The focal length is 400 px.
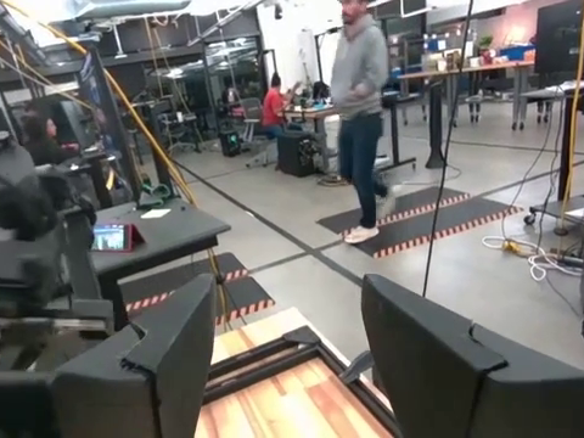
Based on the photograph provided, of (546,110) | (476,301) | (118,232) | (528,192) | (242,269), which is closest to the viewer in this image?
(118,232)

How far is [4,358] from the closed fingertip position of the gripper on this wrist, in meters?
0.328

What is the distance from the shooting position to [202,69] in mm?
6018

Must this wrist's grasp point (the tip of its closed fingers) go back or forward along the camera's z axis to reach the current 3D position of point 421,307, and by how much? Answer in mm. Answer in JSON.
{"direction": "back", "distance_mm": 24}

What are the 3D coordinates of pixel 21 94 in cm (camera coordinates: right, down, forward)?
(-361.2, -166.9, 492.5)

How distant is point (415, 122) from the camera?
6.863 meters

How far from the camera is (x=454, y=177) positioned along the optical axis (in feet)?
15.530

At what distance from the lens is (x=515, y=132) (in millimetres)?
6275

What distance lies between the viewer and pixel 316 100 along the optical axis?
5995 millimetres

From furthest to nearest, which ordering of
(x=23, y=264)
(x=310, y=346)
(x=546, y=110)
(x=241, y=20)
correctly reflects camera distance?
(x=546, y=110) > (x=241, y=20) > (x=310, y=346) > (x=23, y=264)

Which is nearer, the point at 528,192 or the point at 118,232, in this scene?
the point at 118,232

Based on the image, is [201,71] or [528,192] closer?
[528,192]

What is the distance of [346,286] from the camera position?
2759 mm

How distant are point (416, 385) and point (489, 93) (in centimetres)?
812.2

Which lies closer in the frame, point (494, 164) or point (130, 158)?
point (130, 158)

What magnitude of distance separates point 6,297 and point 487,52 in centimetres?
767.9

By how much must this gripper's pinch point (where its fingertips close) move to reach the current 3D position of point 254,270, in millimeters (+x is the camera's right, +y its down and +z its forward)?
(-303, 393, 3026)

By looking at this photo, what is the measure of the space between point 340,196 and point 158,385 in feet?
15.122

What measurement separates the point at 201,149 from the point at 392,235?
454.8 centimetres

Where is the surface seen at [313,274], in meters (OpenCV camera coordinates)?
(0.150, 0.415, 2.978)

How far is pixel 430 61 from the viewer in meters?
6.136

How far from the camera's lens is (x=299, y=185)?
5.286 meters

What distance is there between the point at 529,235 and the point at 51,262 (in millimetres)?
3464

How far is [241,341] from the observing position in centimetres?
84.7

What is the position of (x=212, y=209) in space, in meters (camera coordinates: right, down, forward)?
(-0.986, -0.111, 4.778)

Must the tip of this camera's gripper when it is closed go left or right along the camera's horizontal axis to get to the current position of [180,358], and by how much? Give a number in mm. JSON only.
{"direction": "left", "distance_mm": 21}

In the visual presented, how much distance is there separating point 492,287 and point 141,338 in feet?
9.208
